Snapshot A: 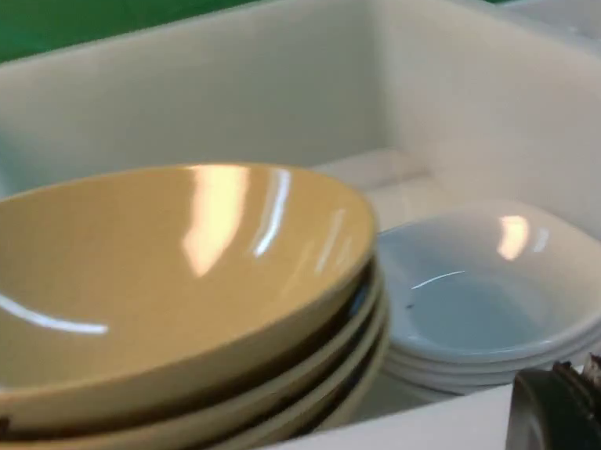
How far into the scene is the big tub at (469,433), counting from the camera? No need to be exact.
Somewhere near 13 cm.
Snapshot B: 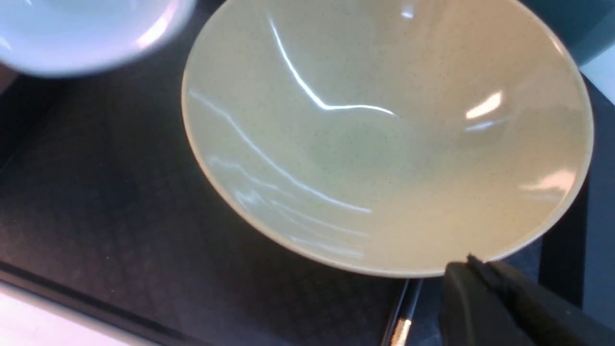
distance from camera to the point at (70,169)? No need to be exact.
The depth is 31 cm.
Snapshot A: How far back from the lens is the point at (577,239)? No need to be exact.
The depth is 36 cm.
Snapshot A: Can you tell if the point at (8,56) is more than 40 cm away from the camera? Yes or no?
Yes
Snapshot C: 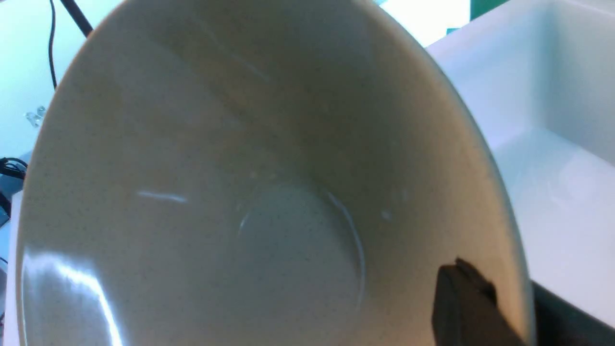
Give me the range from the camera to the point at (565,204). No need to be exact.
44 cm.
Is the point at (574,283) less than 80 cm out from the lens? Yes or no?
Yes
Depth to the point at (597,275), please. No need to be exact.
Roughly 39 cm from the viewpoint.
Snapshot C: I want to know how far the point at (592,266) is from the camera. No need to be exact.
Estimated at 39 cm.
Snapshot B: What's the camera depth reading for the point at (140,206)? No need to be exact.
The camera is 30 cm from the point at (140,206).
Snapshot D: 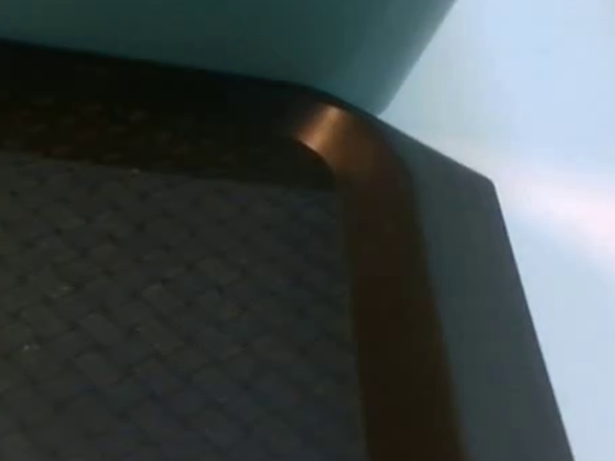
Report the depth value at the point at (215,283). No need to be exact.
Maybe 32 cm.
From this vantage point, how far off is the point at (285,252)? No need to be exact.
34 cm.
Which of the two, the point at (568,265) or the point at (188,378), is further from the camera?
Probably the point at (568,265).
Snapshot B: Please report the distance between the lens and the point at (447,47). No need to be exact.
Estimated at 30 cm.
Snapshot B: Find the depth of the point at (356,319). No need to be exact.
Somewhere near 26 cm.
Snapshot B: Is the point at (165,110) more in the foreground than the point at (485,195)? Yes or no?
No
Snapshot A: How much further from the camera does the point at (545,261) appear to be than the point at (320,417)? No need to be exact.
About 13 cm.
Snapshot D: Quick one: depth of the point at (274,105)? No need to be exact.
I'd say 38 cm.
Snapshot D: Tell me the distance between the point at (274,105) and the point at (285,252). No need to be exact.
Best guess: 6 cm.
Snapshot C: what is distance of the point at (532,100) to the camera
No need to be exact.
Maybe 48 cm.
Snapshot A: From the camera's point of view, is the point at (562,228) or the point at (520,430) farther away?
The point at (562,228) is the farther one.
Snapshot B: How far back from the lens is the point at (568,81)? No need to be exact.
It's about 24 cm away.
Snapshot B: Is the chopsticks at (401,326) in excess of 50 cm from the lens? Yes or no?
No
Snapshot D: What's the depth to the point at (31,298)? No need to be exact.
Roughly 31 cm.
